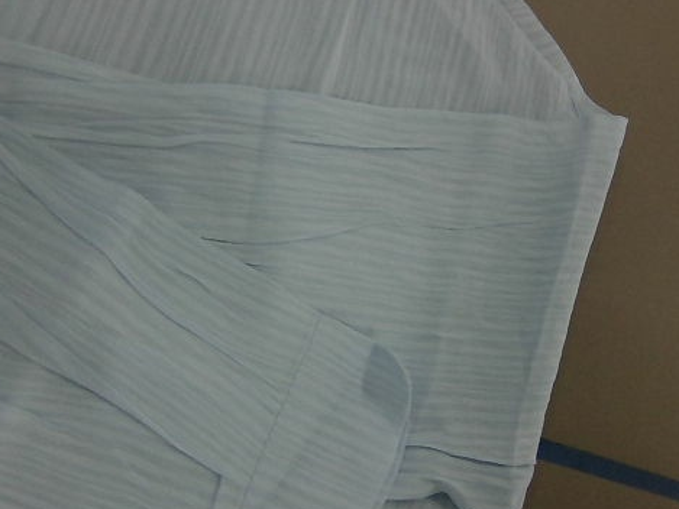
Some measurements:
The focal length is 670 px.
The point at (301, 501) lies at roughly 25.4 cm from the camera.
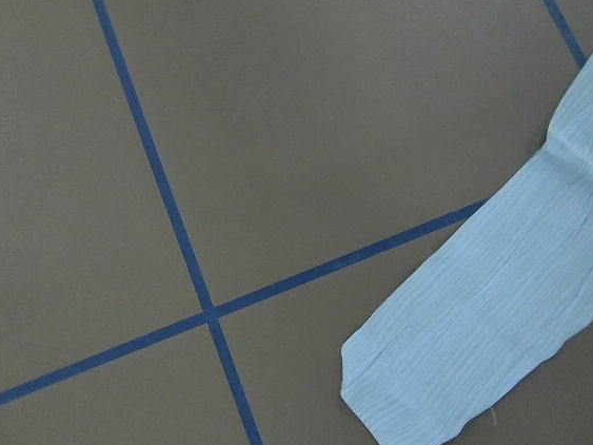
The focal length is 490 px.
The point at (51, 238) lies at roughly 44.0 cm from the camera.
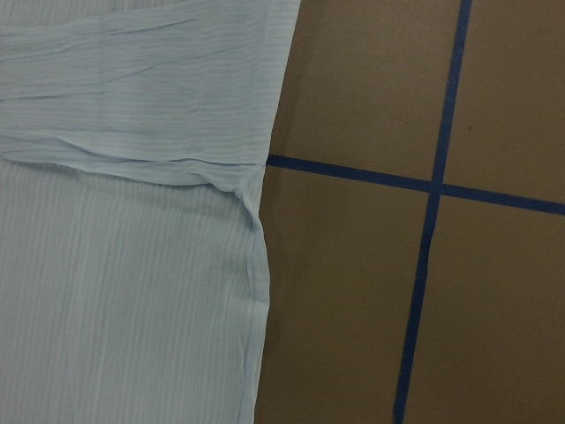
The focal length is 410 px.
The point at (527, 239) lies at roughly 34.9 cm from the camera.
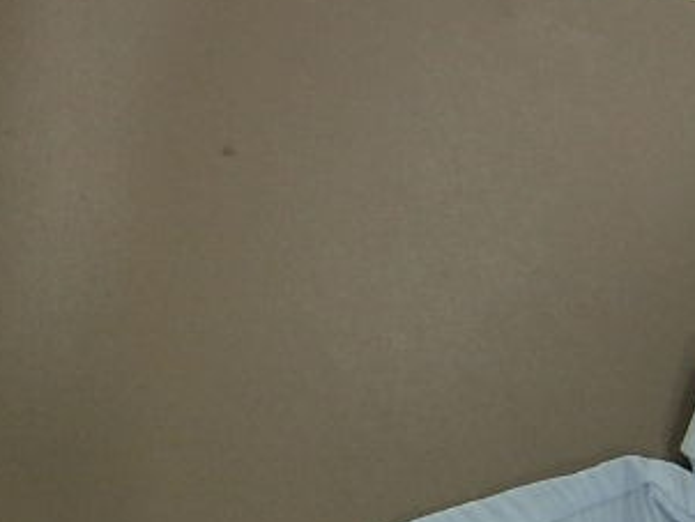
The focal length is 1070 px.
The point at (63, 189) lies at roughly 27.6 cm from the camera.
